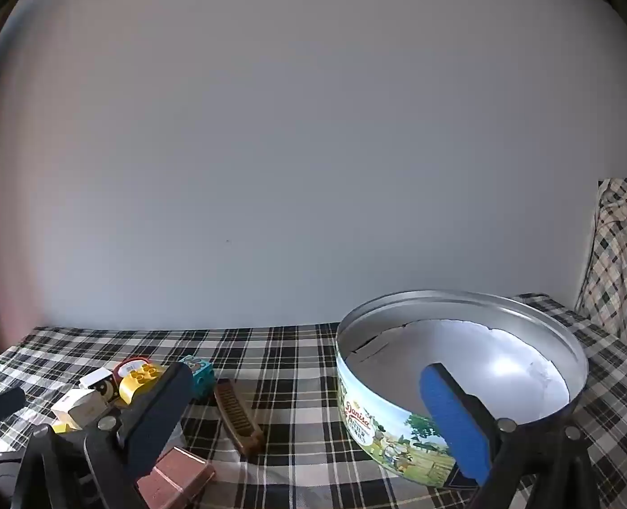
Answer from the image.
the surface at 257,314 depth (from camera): 42.1 centimetres
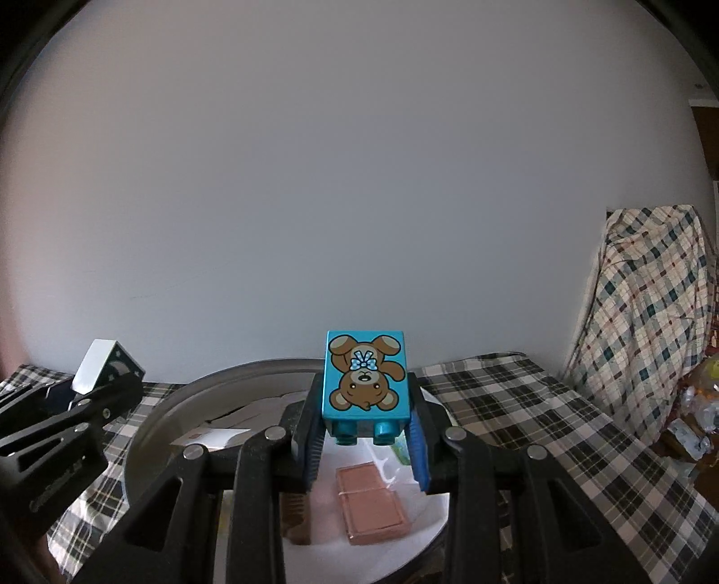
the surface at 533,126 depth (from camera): 32.1 centimetres
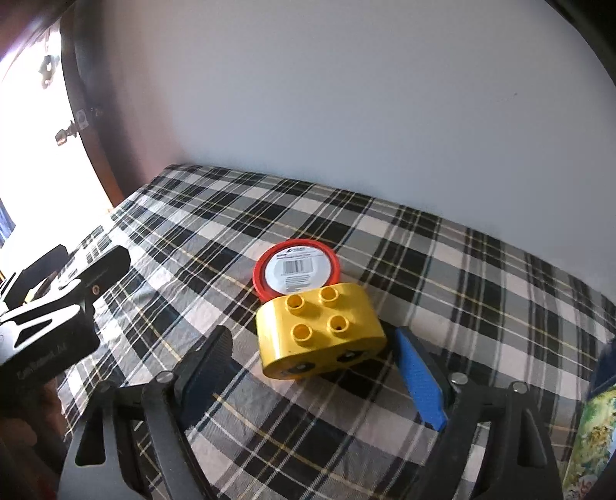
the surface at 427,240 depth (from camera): 17.3 centimetres
